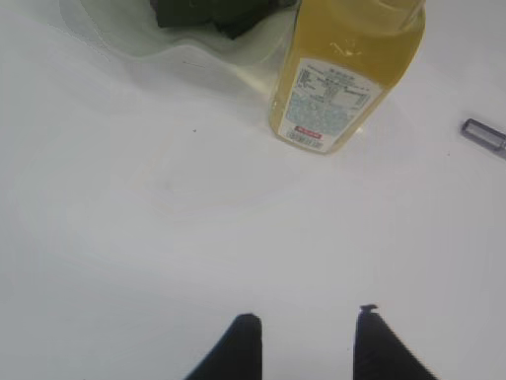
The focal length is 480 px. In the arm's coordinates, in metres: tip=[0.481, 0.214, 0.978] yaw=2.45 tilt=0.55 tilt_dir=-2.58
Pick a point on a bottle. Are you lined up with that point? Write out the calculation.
Bottle: at (353, 48)
Going straight down, the gripper lands at: (246, 315)
Offset right in the image ≈ 0.036 m
Offset up in the image ≈ 0.124 m
Image right, in the arm's axes = (cos(yaw), sin(yaw)) = (cos(2.45), sin(2.45)) = (-0.770, 0.638)
Image up, in the arm's axes = (-sin(yaw), cos(yaw)) = (-0.638, -0.770)
Move = offset right × image right + offset up × image up = 0.036 × (-0.770, 0.638) + 0.124 × (-0.638, -0.770) = (-0.107, -0.073) m
Goal = tip + move = (0.481, 0.214) + (-0.107, -0.073) = (0.374, 0.141) m
Length of the move = √((-0.107)² + (-0.073)²) = 0.130 m
Lined up (within 0.02 m)? 0.130 ≥ 0.02, so no
